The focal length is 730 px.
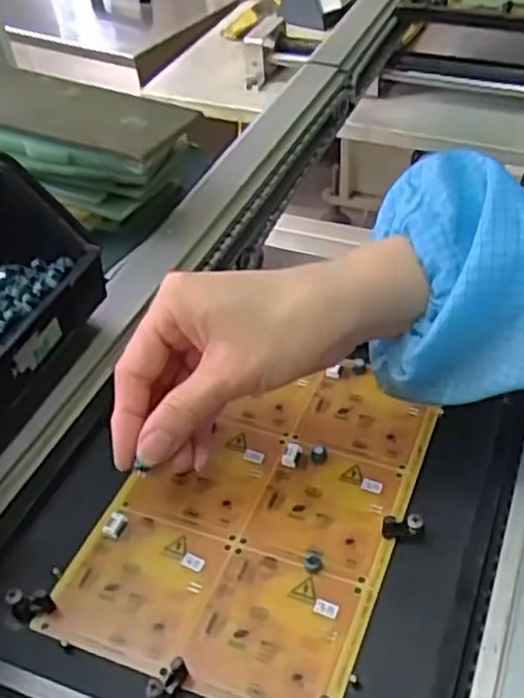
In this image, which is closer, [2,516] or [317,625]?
[317,625]

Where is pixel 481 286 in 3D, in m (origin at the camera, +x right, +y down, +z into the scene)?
(0.094, -0.027, 0.306)

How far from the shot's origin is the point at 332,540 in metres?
0.352

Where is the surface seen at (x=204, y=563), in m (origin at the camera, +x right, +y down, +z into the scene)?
(-0.028, 0.104, 0.349)

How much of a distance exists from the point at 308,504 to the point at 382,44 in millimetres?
662

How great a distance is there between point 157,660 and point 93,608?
4.2 centimetres

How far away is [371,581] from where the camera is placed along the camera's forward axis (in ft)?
1.102

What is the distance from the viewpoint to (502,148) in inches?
32.64

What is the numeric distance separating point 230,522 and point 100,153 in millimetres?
282

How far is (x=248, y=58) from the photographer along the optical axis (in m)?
0.976

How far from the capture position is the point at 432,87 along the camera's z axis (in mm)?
920

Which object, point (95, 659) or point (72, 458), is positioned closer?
point (95, 659)

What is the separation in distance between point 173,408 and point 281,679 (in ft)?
0.416

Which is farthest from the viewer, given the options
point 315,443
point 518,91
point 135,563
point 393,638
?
point 518,91

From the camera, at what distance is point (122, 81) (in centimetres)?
117.0

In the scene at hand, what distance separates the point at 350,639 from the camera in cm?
31.7

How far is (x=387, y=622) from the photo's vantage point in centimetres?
32.3

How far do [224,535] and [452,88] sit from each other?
2.375ft

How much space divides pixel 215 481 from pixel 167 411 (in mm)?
68

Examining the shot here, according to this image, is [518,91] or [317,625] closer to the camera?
[317,625]

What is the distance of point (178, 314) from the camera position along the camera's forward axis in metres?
0.328

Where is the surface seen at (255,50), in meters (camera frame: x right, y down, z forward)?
(-0.007, -0.387, 0.967)

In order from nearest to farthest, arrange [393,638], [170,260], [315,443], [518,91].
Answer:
1. [393,638]
2. [315,443]
3. [170,260]
4. [518,91]
